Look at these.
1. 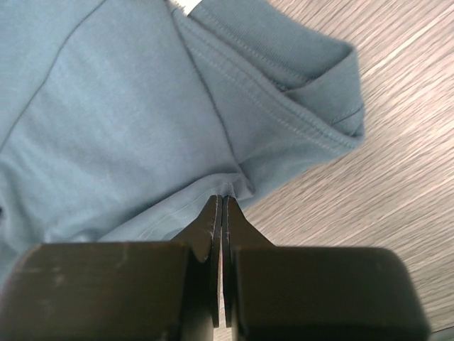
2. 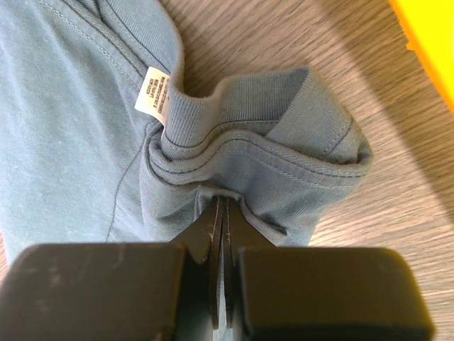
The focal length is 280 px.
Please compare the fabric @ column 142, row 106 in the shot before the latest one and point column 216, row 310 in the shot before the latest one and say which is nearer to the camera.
Point column 216, row 310 in the shot before the latest one is closer to the camera.

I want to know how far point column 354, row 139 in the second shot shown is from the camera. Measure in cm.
Approximately 11.5 centimeters.

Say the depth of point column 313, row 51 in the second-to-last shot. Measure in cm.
13.4 centimeters.

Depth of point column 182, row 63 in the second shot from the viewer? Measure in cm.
The depth is 12.5 centimeters.

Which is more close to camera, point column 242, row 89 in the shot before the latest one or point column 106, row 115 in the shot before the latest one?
Point column 242, row 89 in the shot before the latest one is nearer the lens.

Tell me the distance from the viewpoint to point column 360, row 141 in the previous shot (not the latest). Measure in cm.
13.3 centimeters from the camera.

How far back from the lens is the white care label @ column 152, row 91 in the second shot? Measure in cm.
Its depth is about 13.2 centimeters.

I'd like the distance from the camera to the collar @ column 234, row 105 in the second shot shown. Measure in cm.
About 12.6 centimeters from the camera.

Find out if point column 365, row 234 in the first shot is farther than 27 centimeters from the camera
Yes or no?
No

